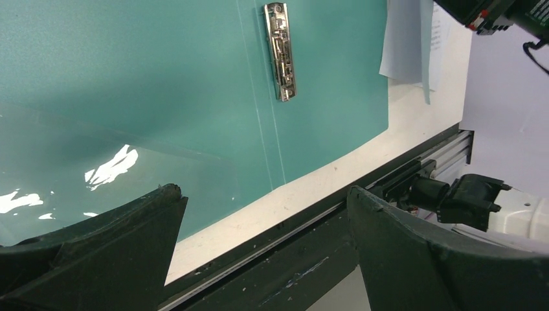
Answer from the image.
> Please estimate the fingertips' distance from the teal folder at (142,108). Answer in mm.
About 147 millimetres straight-line.
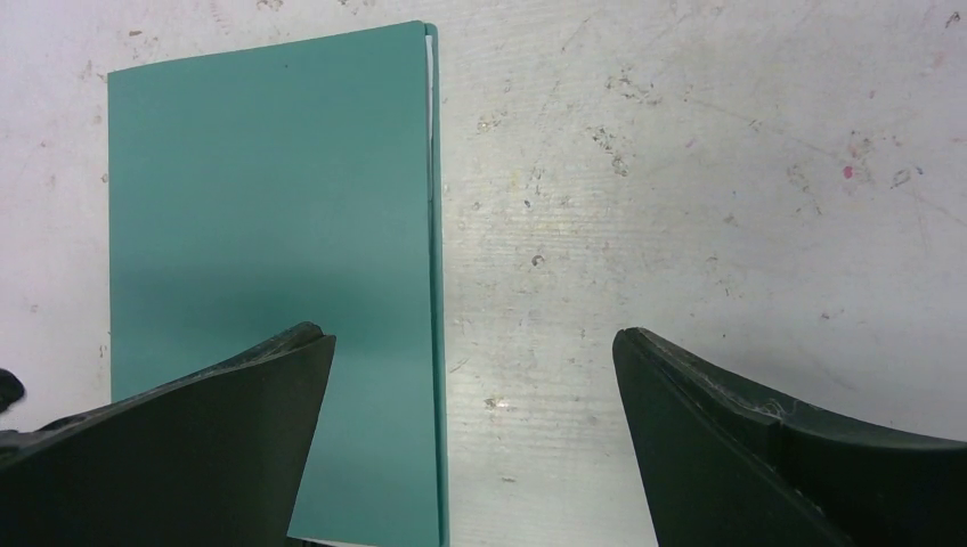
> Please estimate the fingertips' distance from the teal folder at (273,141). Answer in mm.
About 240 millimetres straight-line.
